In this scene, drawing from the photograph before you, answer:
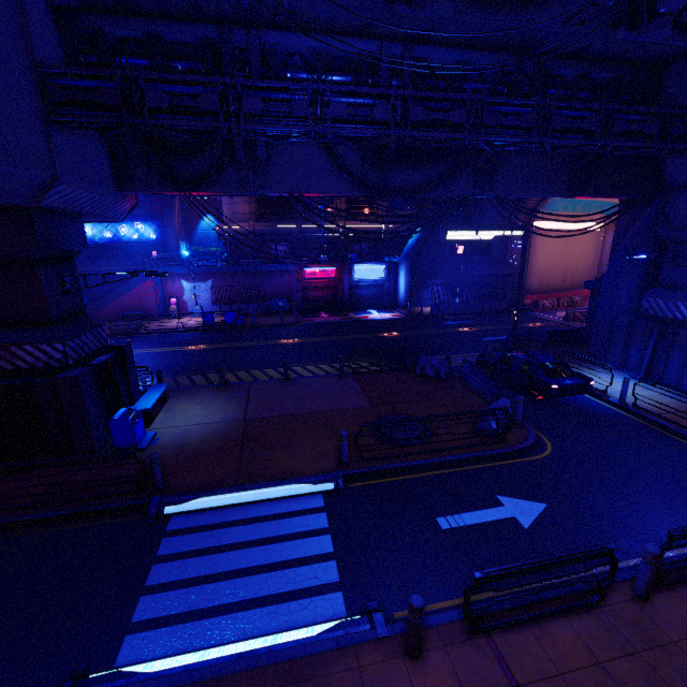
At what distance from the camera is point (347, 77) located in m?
12.2

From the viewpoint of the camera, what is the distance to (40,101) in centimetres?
866

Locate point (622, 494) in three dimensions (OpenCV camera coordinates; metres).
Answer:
(7.32, 3.96, 9.02)

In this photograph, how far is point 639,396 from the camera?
14.3 metres

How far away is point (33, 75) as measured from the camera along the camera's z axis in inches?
335

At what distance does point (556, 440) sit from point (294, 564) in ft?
30.7

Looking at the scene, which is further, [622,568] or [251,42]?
[251,42]

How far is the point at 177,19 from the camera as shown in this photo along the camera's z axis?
1005 centimetres

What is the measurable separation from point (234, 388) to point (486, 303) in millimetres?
25923

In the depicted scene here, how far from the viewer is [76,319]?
11711 mm

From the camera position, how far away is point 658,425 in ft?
40.2

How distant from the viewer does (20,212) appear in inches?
368

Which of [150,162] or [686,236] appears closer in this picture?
[150,162]

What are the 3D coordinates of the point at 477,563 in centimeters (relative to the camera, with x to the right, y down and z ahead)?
(278, 457, 715)

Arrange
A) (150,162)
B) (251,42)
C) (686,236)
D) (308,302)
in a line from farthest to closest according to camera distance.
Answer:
(308,302), (686,236), (150,162), (251,42)

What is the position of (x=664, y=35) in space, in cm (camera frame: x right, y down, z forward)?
(862, -825, 921)

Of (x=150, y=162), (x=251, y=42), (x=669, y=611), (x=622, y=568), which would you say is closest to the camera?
(x=669, y=611)

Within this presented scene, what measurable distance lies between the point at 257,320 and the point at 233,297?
4.68 meters

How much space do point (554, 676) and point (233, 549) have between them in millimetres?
6100

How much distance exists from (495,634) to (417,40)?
15.8 metres

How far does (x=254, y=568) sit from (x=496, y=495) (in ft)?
20.4

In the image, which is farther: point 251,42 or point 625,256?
point 625,256

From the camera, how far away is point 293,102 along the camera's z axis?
9.88 m
